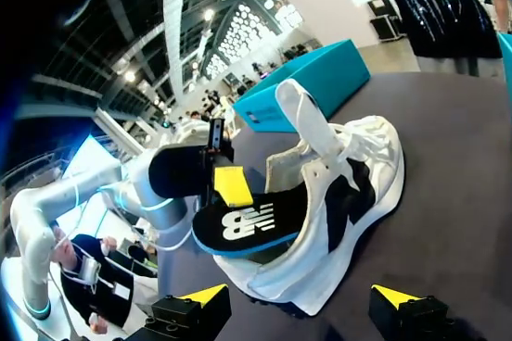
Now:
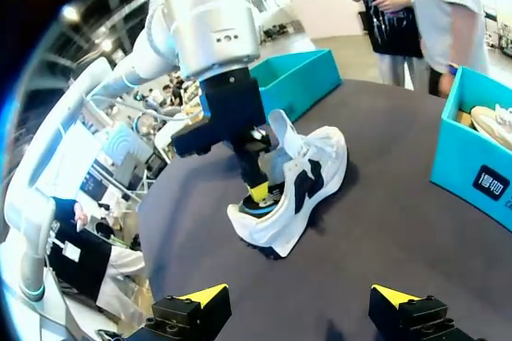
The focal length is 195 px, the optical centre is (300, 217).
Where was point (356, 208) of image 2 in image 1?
[427, 234]
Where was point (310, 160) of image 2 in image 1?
[350, 160]
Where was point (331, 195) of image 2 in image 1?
[386, 217]
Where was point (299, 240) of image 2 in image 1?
[338, 290]
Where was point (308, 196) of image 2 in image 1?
[351, 221]
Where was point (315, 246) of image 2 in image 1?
[365, 301]
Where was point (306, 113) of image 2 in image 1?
[335, 114]
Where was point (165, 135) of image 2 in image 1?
hidden
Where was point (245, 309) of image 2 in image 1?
out of view
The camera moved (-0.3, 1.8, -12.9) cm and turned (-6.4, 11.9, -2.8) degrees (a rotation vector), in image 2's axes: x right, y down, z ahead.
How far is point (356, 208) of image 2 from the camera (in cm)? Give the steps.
Same point in image 1: (427, 234)
Lens distortion: too large to triangulate
Estimated depth ≈ 33.1 cm
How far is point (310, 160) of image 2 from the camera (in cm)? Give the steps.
Same point in image 1: (350, 160)
Lens distortion: small
Without the rotation = (350, 160) rotated by (6.4, -11.9, 2.8) degrees = (313, 139)
Shift in y = 139 - 160 = -21 px
Pixels from centre = 139 - 217 = -78 px
Depth = (focal length · move down - pixels from centre · move ahead) / shift = (195 · 1.8 - (-78) · (-12.9)) / (-21) = (351 - 1006.2) / (-21) = -655.2 / (-21) = 31.2 cm
